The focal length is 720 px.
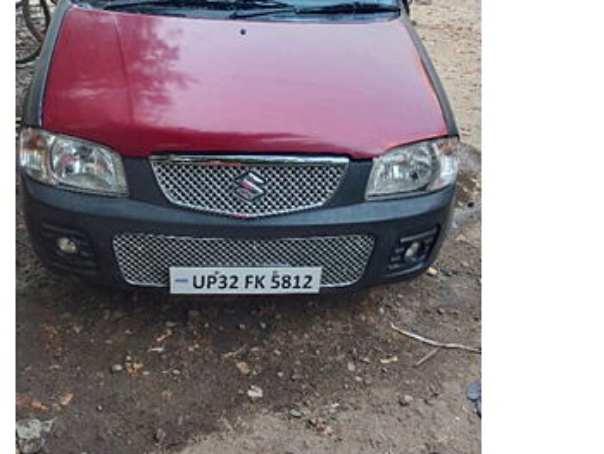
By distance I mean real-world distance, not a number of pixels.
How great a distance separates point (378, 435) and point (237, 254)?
2.59 ft

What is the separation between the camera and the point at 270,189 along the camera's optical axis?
2428mm

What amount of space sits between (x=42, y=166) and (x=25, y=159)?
0.32ft

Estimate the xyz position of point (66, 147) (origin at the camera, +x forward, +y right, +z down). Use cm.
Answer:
(241, -81, -27)

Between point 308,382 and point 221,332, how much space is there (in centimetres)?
41

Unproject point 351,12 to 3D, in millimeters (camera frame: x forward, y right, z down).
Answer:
(3145, 213, -932)

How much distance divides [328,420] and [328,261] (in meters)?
0.56

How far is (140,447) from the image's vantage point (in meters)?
2.31

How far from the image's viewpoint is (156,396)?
8.24 ft

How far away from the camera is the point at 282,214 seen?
2.46 metres

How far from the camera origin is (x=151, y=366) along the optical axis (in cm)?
263

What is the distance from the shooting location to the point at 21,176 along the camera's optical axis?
8.21 ft

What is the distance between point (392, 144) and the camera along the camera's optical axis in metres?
2.53

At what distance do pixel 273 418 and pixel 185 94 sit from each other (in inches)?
46.2

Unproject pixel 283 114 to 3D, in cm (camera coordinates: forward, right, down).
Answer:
(248, -6, -39)

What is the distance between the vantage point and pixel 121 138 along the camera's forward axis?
7.75 feet

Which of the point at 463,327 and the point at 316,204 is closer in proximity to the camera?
the point at 316,204

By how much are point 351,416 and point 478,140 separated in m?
3.05

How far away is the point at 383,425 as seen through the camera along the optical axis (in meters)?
2.53

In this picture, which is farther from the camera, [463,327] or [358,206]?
[463,327]
